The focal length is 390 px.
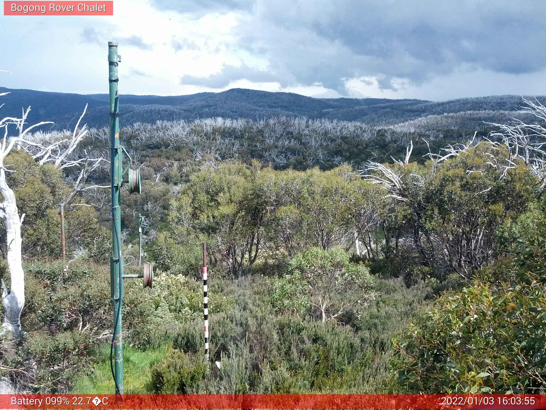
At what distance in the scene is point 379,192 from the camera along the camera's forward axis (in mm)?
14836

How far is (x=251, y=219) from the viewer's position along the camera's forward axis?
49.7 ft

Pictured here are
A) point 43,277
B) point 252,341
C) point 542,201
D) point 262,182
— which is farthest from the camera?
point 262,182

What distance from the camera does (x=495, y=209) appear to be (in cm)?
1053

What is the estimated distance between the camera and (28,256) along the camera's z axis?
13.9m

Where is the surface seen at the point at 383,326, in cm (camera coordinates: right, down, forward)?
(240, 264, 843)

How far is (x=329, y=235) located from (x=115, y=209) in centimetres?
1053

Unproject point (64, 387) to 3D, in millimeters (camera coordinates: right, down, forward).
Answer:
(-3494, 3057, 6480)

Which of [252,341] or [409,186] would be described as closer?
[252,341]

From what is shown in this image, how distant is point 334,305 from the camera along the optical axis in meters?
9.95

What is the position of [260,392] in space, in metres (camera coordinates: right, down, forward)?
(-0.19, 2.82, 5.82)

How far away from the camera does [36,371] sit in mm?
6367

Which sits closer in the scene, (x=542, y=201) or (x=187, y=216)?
(x=542, y=201)

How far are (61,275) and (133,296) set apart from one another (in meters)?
2.07

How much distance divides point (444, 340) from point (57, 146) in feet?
36.1

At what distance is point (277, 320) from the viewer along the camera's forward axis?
848 centimetres

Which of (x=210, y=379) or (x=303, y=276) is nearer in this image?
(x=210, y=379)

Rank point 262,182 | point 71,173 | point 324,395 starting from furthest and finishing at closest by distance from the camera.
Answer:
1. point 71,173
2. point 262,182
3. point 324,395

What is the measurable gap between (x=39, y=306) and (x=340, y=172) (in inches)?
471

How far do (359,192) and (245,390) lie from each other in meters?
10.3

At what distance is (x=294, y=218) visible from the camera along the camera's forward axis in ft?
45.6

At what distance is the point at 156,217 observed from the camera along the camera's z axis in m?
32.5

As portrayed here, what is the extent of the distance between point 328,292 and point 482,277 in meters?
4.95
